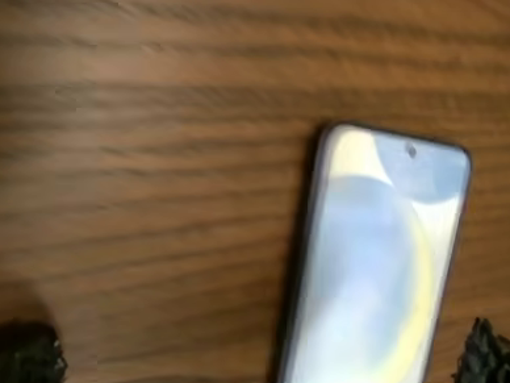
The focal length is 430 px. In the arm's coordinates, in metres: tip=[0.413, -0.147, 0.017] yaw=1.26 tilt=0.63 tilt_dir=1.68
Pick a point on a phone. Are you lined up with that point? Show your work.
Phone: at (389, 177)
Going straight down, the gripper lands at: (205, 302)
Gap right in the image ≈ 0.060 m
Gap up in the image ≈ 0.032 m
Image right, in the arm's axes = (cos(yaw), sin(yaw)) = (cos(1.26), sin(1.26)) = (0.306, 0.952)
Image up, in the arm's axes = (-sin(yaw), cos(yaw)) = (-0.952, 0.306)
Move = gap right × image right + gap up × image up = 0.060 × (0.306, 0.952) + 0.032 × (-0.952, 0.306) = (-0.012, 0.067) m
Goal = tip + move = (0.413, -0.147) + (-0.012, 0.067) = (0.401, -0.080) m
Length of the move = √((-0.012)² + 0.067²) = 0.068 m
Lined up (within 0.02 m)? 0.068 ≥ 0.02, so no
